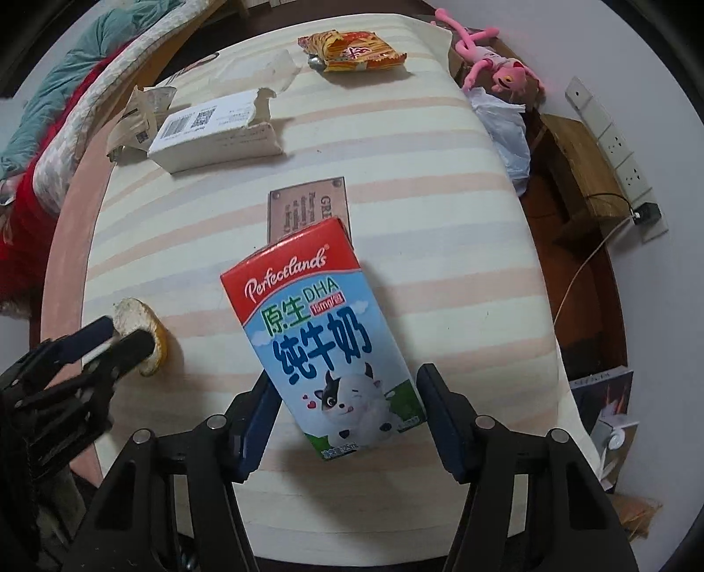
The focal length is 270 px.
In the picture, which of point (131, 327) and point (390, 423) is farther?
point (131, 327)

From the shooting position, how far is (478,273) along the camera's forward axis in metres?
0.13

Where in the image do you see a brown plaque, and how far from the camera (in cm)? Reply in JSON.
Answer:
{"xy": [307, 206], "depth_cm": 15.2}

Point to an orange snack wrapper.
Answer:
(352, 53)

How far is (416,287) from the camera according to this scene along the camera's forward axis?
0.446ft

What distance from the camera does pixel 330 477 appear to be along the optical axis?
0.412 feet

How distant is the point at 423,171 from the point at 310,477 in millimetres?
188

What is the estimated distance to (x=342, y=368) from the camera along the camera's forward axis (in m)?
0.09

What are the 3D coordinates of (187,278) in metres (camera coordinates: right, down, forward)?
(-0.106, -0.014, 0.156)

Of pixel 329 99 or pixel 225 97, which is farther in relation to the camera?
pixel 329 99

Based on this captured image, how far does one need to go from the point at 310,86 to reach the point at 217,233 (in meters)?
0.15

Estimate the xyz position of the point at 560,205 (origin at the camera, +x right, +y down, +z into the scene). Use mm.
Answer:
(579, -259, 551)

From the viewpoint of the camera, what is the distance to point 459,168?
0.14 meters

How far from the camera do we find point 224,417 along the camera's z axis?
0.246ft

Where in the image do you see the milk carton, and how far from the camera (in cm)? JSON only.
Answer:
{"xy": [320, 334], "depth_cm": 9.2}

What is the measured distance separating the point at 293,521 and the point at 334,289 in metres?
0.14

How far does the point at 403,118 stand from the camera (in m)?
0.16

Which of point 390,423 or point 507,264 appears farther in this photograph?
point 507,264

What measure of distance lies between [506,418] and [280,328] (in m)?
0.12

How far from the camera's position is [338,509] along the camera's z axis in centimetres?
12.1
